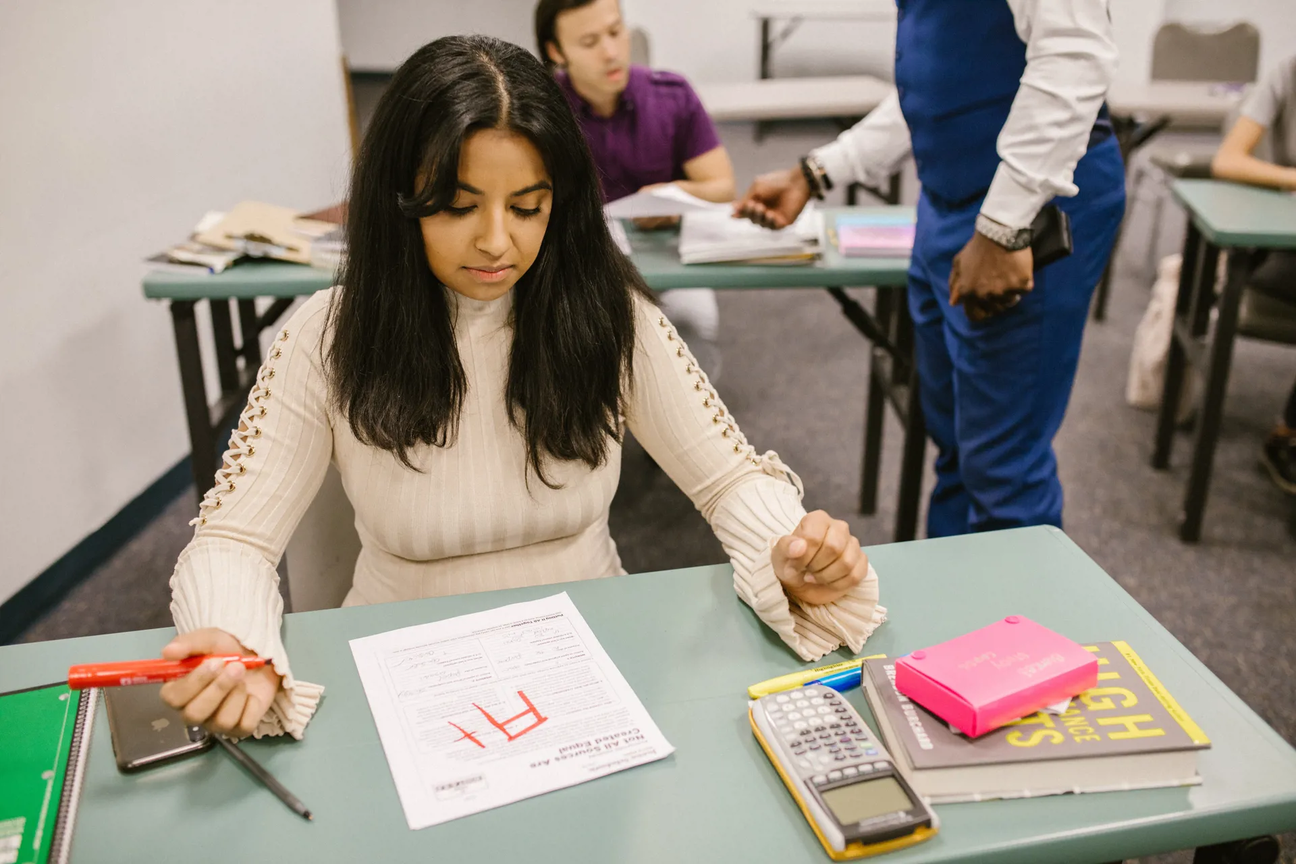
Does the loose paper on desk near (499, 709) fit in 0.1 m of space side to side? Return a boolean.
false
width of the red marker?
0.018 m
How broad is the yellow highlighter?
0.012 m
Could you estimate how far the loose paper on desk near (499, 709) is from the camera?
1.189 m
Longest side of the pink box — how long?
0.154 m
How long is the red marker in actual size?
0.148 m
